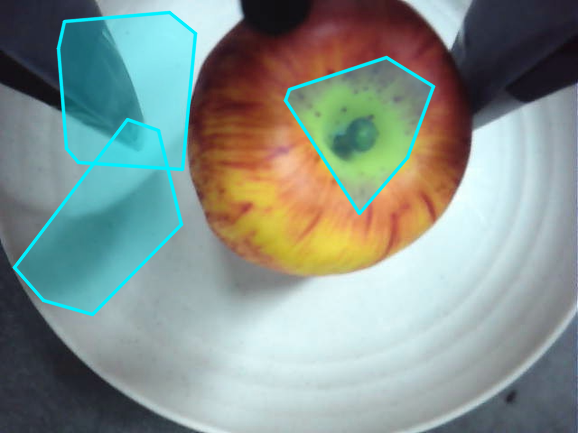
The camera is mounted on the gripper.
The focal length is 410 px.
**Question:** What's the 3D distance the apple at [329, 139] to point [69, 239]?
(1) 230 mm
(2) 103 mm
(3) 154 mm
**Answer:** (2)

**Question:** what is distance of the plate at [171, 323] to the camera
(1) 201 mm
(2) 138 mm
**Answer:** (2)

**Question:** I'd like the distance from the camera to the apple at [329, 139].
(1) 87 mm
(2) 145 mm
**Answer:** (1)

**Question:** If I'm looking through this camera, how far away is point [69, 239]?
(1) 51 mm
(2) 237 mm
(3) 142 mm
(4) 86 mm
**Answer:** (3)

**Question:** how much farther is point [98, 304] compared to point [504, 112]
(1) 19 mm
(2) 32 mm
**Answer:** (2)

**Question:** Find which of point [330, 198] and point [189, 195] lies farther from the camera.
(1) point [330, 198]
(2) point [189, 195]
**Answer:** (2)

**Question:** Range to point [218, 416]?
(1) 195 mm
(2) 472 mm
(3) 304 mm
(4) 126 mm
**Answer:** (4)

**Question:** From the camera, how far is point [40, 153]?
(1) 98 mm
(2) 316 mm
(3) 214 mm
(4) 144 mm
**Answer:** (4)

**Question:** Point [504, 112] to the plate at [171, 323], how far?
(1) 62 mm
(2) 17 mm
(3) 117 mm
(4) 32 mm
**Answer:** (3)

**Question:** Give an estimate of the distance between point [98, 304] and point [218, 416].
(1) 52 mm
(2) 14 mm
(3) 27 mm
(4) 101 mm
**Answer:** (1)

